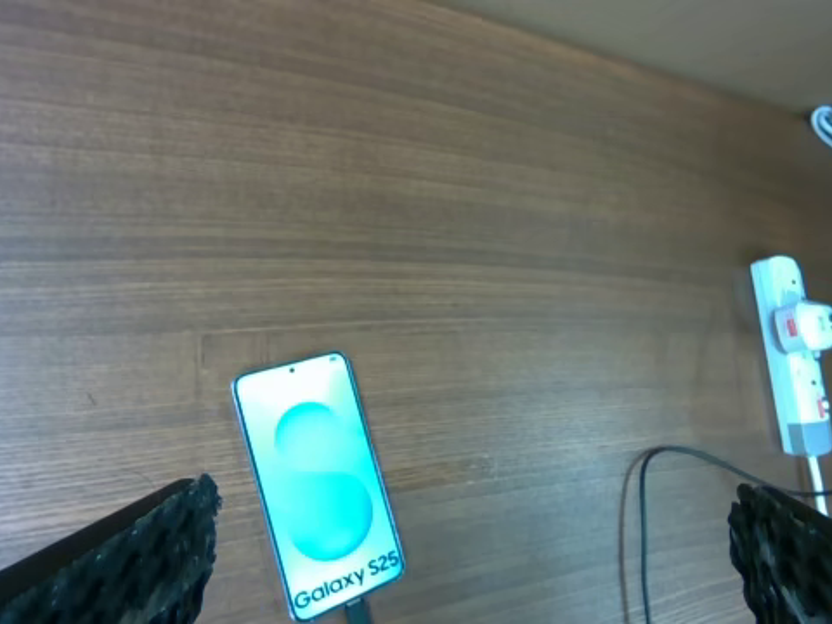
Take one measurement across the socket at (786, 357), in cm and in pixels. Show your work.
Physical size ≈ 5.1 cm
Endpoints: (768, 361), (817, 352)
Size in the image = √((817 - 768)² + (361 - 352)²) = 50 px
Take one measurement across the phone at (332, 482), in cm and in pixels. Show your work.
Physical size ≈ 6.9 cm
Endpoints: (262, 501), (379, 470)
Size in the image = √((379 - 262)² + (501 - 470)²) = 121 px
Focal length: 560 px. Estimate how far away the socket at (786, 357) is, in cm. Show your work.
Depth = focal length · physical size / size in the image = 560 · 5.1 / 50 = 57.1 cm
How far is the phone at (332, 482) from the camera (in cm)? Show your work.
Depth = focal length · physical size / size in the image = 560 · 6.9 / 121 = 31.9 cm
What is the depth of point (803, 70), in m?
0.632
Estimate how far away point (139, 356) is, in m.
0.309
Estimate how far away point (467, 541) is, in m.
0.378
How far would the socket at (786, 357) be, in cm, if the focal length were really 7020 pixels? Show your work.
Depth = focal length · physical size / size in the image = 7020 · 5.1 / 50 = 716.0 cm
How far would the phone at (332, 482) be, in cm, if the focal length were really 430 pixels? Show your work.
Depth = focal length · physical size / size in the image = 430 · 6.9 / 121 = 24.5 cm
